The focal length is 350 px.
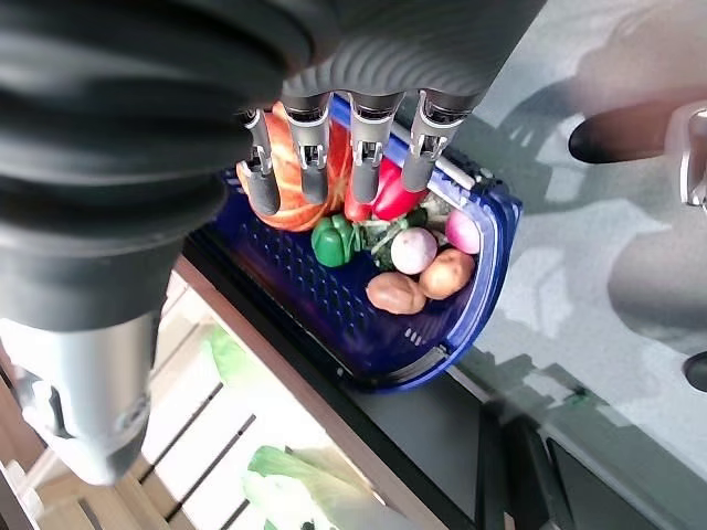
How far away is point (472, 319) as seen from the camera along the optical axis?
1.091ft

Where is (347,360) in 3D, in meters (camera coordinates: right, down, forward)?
(0.015, 0.104, 0.473)

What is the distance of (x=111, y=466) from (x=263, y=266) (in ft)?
1.58

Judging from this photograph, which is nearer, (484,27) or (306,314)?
(484,27)

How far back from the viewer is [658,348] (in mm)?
581

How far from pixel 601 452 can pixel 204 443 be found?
0.73 m

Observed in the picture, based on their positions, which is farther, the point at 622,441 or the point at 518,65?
the point at 622,441

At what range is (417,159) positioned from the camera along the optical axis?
166 mm

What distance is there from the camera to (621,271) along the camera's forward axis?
571mm

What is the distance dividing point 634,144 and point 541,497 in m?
0.51

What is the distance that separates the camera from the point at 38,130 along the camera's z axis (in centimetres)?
3.9

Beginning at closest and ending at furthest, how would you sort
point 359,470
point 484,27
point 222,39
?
point 222,39 < point 484,27 < point 359,470

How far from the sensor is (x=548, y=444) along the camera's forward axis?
0.67 m

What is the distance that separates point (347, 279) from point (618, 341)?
1.570 feet

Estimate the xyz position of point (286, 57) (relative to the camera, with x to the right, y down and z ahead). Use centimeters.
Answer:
(-0.8, -3.8, 5.9)

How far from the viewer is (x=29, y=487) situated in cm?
46.4

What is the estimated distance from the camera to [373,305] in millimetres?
561

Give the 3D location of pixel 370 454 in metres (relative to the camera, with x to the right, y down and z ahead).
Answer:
(0.038, 0.189, 0.392)

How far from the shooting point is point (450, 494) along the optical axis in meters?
0.42

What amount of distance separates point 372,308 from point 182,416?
0.36 m

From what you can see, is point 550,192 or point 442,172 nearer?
point 442,172

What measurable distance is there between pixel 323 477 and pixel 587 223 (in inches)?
21.74

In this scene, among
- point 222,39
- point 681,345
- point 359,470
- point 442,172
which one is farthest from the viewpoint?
point 681,345
